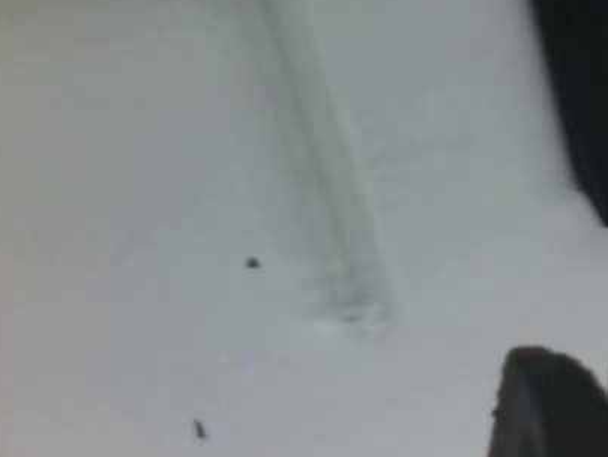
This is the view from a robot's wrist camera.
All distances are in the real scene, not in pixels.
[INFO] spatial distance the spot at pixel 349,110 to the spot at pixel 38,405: 4 inches
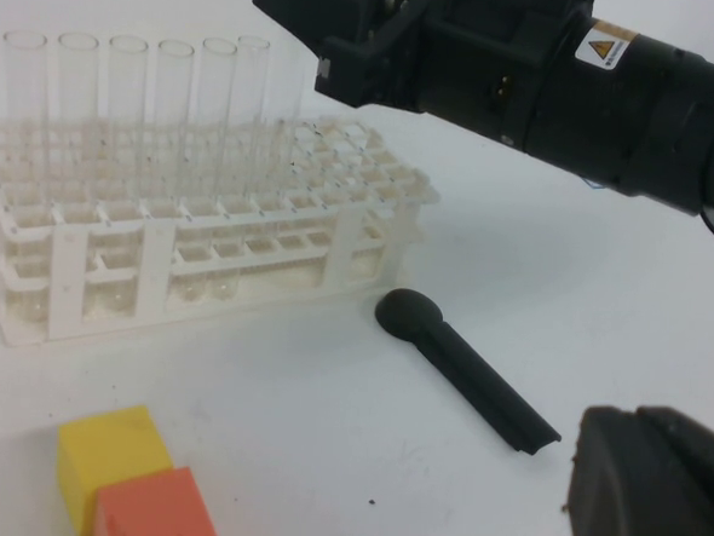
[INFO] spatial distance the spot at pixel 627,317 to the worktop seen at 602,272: 2 inches
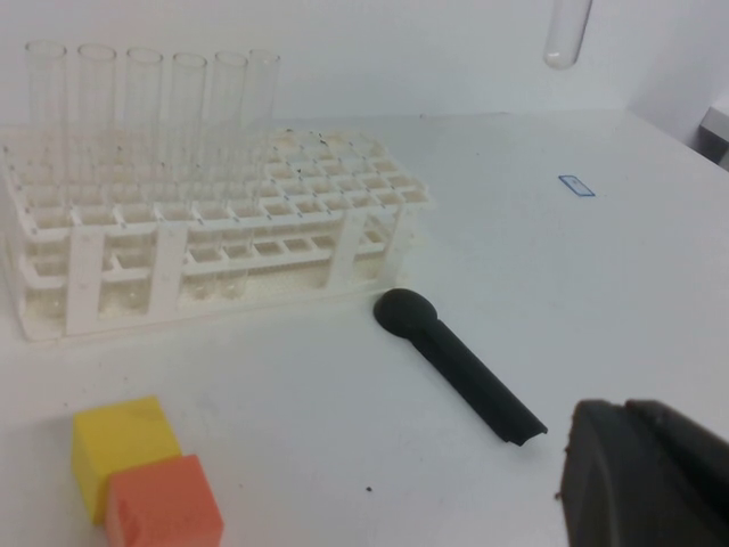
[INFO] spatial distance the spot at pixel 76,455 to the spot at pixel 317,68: 17 inches
